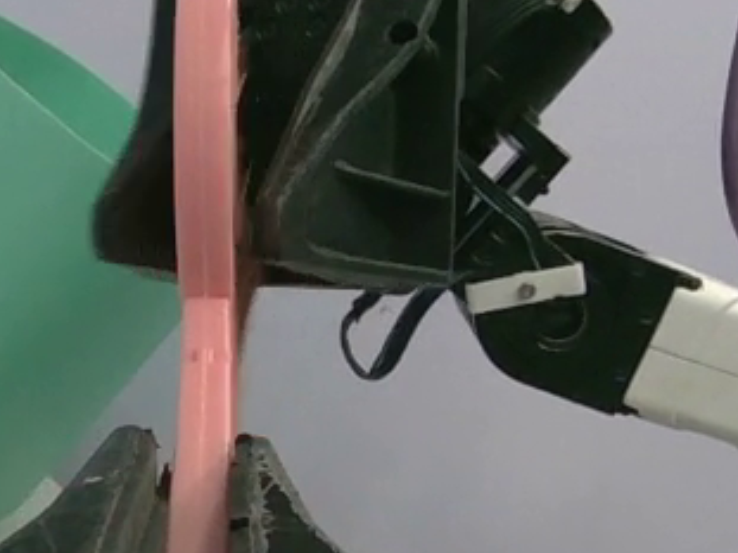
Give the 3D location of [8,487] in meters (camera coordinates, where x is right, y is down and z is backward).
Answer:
(-0.212, 0.124, -0.577)

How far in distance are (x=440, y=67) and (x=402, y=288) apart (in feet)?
0.196

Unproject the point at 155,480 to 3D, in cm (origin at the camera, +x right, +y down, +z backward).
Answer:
(-2.5, 2.4, -11.7)

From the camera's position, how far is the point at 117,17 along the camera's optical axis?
31.20 inches

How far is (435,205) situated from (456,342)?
0.481m

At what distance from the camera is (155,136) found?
0.239m

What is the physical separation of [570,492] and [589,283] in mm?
413

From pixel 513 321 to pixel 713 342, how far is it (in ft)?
0.234

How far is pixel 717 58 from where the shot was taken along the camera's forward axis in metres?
0.713

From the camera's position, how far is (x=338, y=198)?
0.239 m

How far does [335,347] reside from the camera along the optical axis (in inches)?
30.22

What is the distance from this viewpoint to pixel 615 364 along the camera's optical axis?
0.374 m

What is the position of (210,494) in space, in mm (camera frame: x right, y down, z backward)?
(-19, 25, -117)

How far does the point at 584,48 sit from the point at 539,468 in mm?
437

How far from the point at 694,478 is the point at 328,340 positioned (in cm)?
27.1

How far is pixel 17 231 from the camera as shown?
47.7 cm

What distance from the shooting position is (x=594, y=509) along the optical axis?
2.440 feet

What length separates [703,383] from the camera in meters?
0.380
